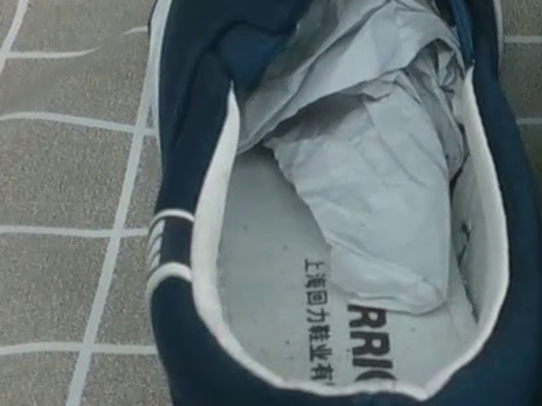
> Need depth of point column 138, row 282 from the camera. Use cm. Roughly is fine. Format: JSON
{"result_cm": 31}
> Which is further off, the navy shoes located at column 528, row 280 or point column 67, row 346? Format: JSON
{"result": "point column 67, row 346"}
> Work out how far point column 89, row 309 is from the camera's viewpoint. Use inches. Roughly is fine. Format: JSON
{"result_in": 12}
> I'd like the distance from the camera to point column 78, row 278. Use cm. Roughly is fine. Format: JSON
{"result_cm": 31}
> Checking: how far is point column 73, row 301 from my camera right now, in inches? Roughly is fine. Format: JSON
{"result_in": 12}
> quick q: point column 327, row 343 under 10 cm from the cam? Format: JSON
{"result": false}
